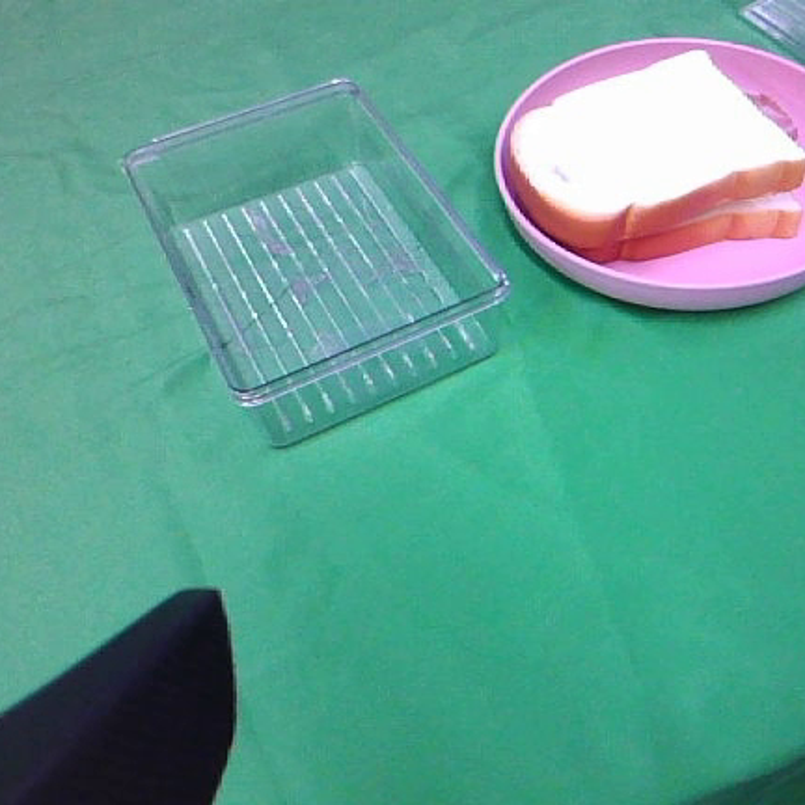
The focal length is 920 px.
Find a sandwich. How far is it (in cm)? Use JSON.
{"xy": [660, 159], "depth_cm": 46.3}
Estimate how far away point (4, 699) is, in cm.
36.0
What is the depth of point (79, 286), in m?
0.494
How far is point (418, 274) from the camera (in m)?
0.493
